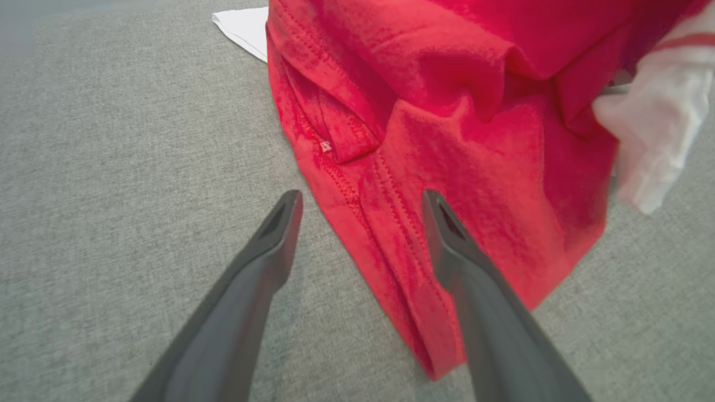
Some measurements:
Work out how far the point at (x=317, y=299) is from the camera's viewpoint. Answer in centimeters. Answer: 11.5 centimeters
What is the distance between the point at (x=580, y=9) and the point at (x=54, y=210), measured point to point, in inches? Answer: 9.0 inches
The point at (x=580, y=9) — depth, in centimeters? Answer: 10.8 centimeters
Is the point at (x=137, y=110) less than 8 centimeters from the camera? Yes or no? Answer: no
